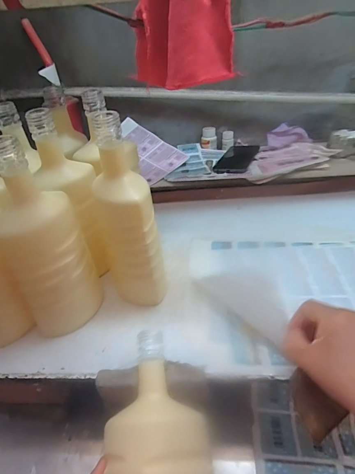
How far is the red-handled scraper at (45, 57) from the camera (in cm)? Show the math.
Edge pixels: (29, 20), (50, 83)
True span ≈ 14.1 cm
Span in pixels = sqrt((50 - 29)^2 + (83 - 20)^2) = 66 px
Focal length ≈ 310 px
Distance = focal length * true span / span in pixels = 310 * 14.1 / 66 = 66.2 cm
